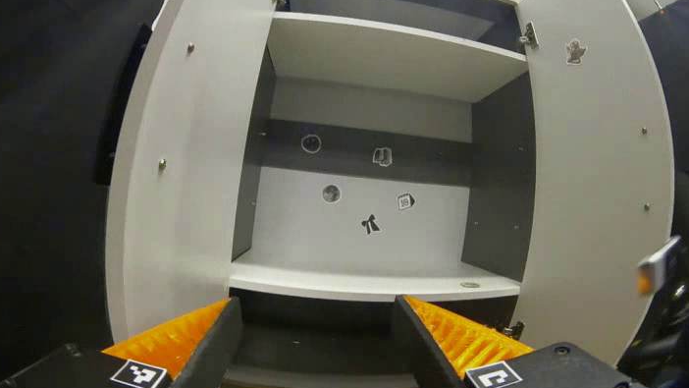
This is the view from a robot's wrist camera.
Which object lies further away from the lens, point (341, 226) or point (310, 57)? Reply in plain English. Ranking point (341, 226) and point (310, 57) by depth, the farther comes out as point (341, 226).
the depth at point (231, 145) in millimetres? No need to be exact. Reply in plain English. The estimated depth of point (231, 145) from the camera is 348 mm.
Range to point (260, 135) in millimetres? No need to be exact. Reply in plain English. From where the picture was taken, point (260, 135) is about 615 mm away.
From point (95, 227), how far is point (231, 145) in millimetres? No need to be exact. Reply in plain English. The distance of point (95, 227) from point (231, 145) is about 778 mm.
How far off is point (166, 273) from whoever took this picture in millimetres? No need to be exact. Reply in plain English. The distance between the camera and point (166, 273) comes out to 203 mm.
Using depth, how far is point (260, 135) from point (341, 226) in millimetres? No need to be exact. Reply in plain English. The 3D distance between point (260, 135) and point (341, 226) comes to 295 mm.
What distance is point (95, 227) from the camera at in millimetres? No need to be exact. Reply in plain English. Point (95, 227) has a depth from the camera of 749 mm.
